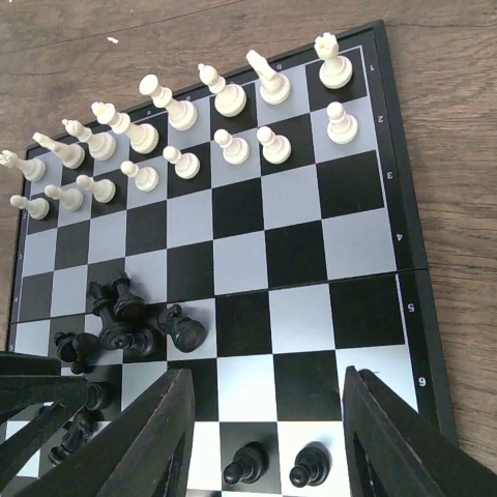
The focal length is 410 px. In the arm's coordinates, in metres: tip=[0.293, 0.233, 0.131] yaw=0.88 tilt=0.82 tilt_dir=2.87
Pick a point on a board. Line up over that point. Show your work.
Board: pixel (400, 207)
Going straight down, the gripper lands at: (355, 383)
Offset right in the picture ≈ 0.027 m
Offset up in the picture ≈ 0.081 m
Picture right, in the arm's axes = (cos(yaw), sin(yaw)) = (cos(0.88), sin(0.88)) = (0.637, 0.771)
Picture up, in the arm's axes = (-sin(yaw), cos(yaw)) = (-0.771, 0.637)
Move = offset right × picture right + offset up × picture up = 0.027 × (0.637, 0.771) + 0.081 × (-0.771, 0.637) = (-0.045, 0.072) m
Goal = tip + move = (0.293, 0.233) + (-0.045, 0.072) = (0.248, 0.305) m
Distance to move = √((-0.045)² + 0.072²) = 0.085 m
Already lined up (within 0.02 m)? 0.085 ≥ 0.02, so no
